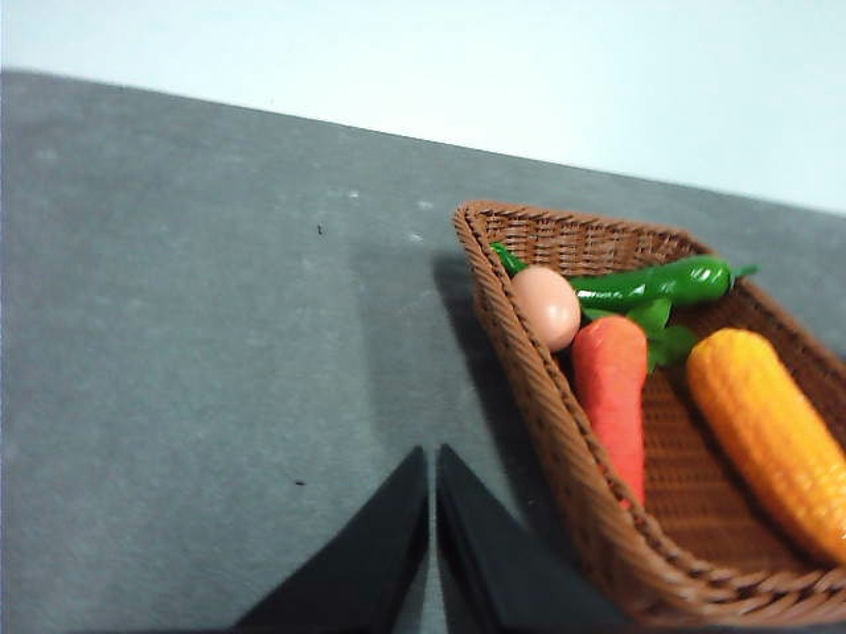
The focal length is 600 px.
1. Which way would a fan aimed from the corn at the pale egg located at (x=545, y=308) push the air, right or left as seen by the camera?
Left.
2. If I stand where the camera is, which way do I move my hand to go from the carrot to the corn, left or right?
Right.
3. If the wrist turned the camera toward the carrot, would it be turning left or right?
Right.
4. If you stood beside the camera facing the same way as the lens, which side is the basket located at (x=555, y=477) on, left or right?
Right.
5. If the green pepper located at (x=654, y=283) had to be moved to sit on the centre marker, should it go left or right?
Left.
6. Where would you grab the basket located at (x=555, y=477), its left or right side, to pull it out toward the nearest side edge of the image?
Right.
